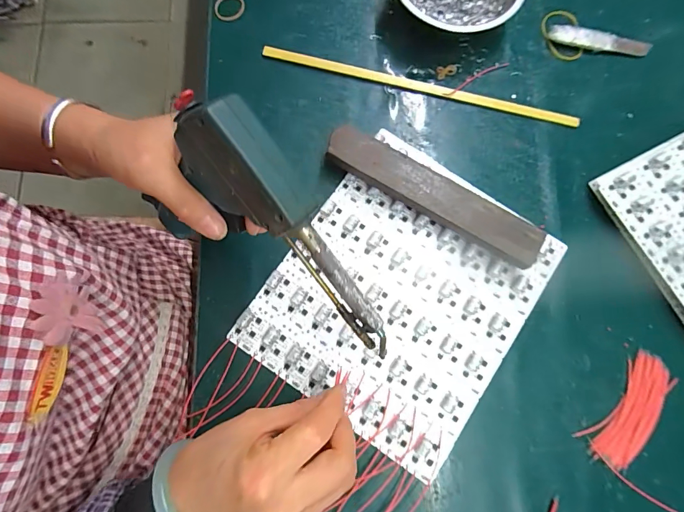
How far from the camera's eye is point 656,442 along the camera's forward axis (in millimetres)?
314

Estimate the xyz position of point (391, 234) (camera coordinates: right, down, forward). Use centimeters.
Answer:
(4.5, -2.0, 34.1)

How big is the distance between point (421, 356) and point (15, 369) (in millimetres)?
268

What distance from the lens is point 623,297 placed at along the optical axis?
335 millimetres

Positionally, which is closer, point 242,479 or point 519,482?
point 242,479

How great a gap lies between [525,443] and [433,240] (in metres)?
0.18

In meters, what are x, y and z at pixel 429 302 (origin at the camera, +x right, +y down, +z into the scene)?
(0.077, 0.041, 0.329)

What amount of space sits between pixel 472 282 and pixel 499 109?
0.18 meters

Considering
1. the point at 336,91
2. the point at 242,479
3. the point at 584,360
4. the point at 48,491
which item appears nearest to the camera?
the point at 242,479

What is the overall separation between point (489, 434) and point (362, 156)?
0.26 metres

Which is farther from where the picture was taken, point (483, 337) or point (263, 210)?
point (483, 337)

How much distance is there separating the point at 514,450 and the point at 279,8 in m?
0.48

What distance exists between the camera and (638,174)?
34.0 centimetres

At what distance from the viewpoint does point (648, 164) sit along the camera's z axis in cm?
34.2

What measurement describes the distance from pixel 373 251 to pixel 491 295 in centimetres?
11.1

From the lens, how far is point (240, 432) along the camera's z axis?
23.6 centimetres

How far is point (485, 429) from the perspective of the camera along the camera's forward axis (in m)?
0.31

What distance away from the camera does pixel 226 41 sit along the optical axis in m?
0.39

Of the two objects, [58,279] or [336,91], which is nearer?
[58,279]

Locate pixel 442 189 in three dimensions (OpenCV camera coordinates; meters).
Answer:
(0.087, -0.058, 0.324)

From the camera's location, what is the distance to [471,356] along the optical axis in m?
0.32

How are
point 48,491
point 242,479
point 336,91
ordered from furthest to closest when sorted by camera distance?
point 336,91
point 48,491
point 242,479

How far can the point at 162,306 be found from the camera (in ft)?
1.18
